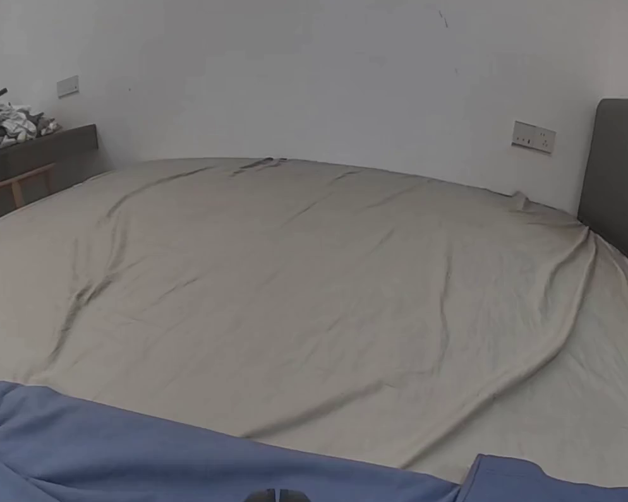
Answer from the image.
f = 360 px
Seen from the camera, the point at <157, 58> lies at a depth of 1.43 m.
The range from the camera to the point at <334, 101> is 1.37 m.
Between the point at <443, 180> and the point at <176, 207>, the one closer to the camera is the point at <176, 207>.
